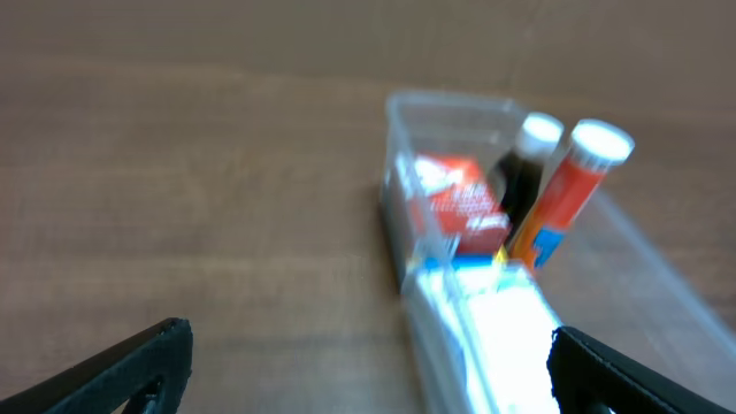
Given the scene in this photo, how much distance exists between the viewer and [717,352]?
29.2cm

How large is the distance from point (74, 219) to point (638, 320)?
0.470 metres

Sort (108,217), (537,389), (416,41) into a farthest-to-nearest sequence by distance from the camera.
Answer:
(416,41), (108,217), (537,389)

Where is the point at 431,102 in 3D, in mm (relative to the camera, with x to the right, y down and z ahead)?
(55, -93, 328)

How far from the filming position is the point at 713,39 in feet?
2.090

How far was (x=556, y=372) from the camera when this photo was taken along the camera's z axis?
0.092 metres

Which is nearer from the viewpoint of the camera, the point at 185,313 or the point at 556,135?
the point at 185,313

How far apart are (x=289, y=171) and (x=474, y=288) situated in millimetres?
225

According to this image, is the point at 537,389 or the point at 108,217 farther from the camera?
the point at 108,217

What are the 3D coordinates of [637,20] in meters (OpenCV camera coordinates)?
(0.437, -0.307, 0.600)

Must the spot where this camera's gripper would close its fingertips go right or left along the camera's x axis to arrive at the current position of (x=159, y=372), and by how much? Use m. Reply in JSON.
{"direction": "left", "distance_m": 0.045}

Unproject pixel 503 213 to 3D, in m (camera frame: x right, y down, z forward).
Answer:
(0.109, 0.004, 0.303)

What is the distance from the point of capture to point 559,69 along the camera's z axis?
0.639m

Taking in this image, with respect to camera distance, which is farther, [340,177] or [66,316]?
[340,177]

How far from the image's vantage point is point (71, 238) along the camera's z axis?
0.937 ft

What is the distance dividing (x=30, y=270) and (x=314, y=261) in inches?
7.82

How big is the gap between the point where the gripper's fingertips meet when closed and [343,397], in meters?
0.155

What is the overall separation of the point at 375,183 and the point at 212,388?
23.9 centimetres

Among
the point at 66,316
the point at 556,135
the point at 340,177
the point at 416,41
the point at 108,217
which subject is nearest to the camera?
the point at 66,316

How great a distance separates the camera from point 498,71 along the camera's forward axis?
2.061 ft

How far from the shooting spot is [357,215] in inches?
13.80

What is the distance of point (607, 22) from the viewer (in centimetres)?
59.8

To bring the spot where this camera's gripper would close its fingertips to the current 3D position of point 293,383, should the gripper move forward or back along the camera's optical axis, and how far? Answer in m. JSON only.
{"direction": "forward", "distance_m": 0.133}

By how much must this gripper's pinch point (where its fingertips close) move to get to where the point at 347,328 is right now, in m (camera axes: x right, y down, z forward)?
(-0.014, 0.050, 0.167)

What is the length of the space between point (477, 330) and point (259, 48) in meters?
0.507

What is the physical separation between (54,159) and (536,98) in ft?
2.190

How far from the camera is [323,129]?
0.460 meters
